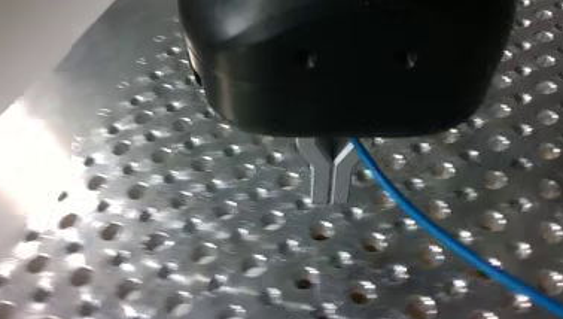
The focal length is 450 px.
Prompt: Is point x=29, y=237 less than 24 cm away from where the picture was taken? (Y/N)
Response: Y

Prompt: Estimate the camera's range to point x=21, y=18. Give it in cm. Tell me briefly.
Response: Point x=21, y=18 sits about 29 cm away.

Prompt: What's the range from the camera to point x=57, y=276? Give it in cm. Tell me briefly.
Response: Its depth is about 17 cm.

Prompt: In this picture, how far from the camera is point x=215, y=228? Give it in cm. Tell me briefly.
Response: 18 cm or so.

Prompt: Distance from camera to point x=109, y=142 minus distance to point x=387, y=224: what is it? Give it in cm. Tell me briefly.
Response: by 4 cm

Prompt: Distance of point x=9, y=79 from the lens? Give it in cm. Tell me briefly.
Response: About 25 cm from the camera.

